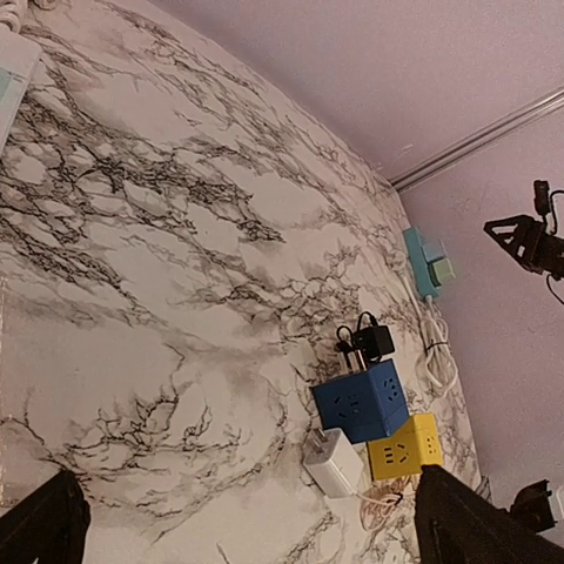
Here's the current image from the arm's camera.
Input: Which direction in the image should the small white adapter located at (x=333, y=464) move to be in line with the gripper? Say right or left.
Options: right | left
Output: left
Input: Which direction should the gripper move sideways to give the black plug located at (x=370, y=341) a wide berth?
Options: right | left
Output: left
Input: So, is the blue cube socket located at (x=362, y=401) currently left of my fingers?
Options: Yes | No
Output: No
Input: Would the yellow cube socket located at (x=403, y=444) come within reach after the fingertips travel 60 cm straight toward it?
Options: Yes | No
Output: Yes
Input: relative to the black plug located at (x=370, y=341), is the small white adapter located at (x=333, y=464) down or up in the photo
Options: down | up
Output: down
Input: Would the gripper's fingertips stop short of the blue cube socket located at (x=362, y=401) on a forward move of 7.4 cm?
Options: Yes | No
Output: Yes
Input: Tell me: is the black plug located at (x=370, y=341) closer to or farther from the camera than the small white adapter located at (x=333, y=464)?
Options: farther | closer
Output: farther
